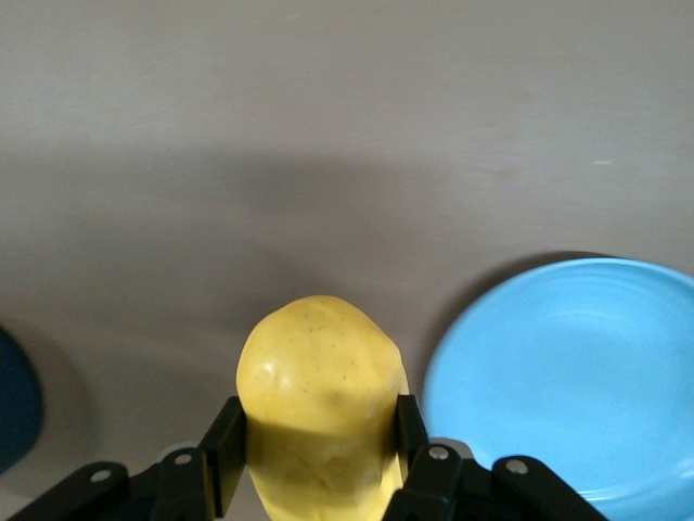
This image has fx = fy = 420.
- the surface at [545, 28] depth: 0.245m
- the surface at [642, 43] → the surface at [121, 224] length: 0.360m
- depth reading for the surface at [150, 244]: 0.312m
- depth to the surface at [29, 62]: 0.297m
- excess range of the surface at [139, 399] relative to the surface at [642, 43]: 0.103m
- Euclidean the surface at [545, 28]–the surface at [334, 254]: 0.189m
